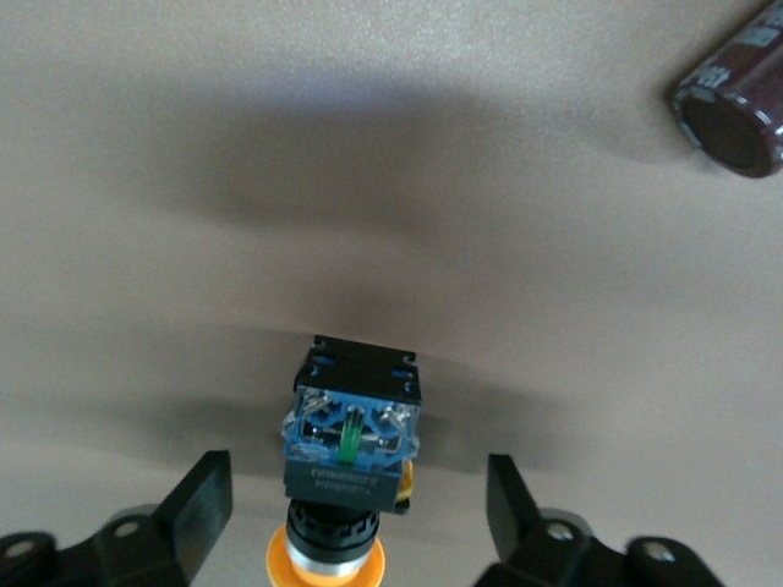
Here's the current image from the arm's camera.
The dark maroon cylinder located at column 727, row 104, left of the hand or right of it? right
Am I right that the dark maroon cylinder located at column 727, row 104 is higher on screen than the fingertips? yes
